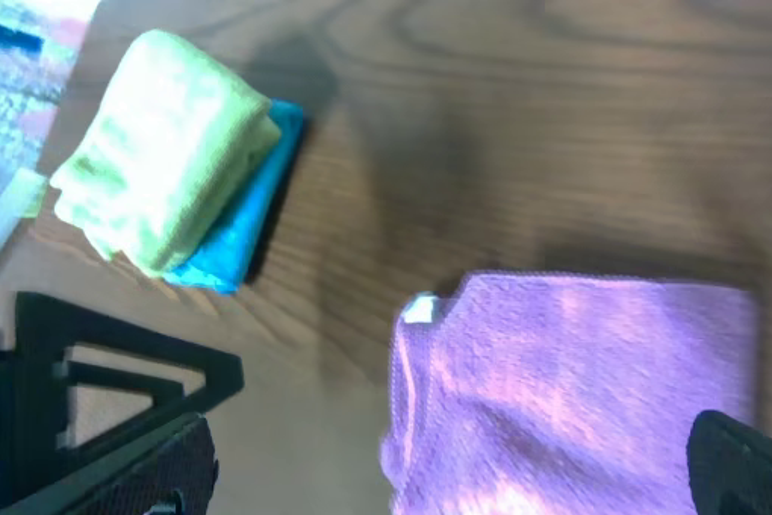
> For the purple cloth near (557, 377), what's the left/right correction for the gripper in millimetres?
right 46
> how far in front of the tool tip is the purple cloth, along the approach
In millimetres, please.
91
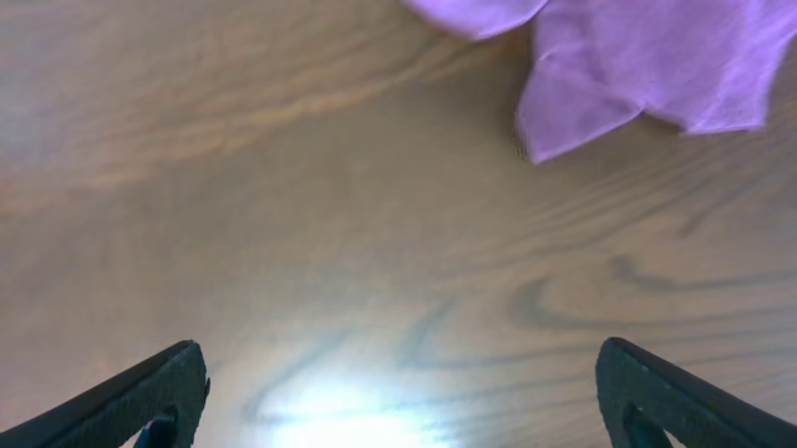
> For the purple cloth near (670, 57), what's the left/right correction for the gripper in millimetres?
right 191
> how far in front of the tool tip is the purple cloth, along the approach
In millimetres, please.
232
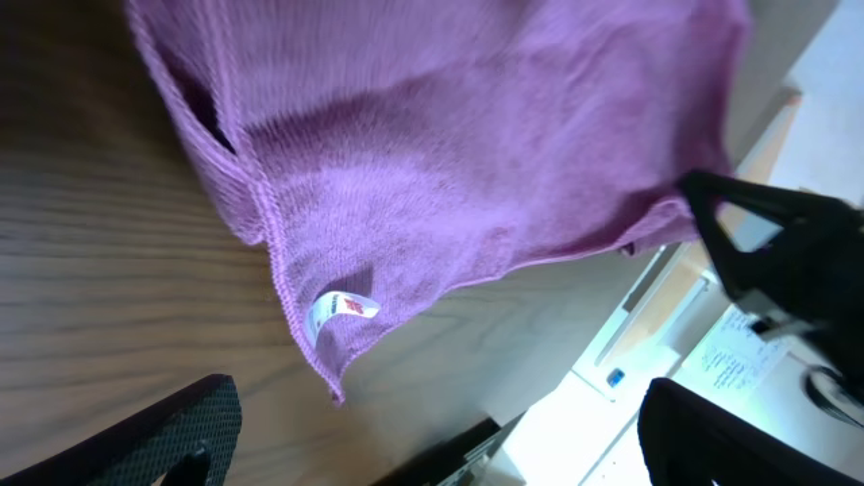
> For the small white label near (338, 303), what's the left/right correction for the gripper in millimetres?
left 40
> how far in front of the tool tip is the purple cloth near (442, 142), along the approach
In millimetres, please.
90
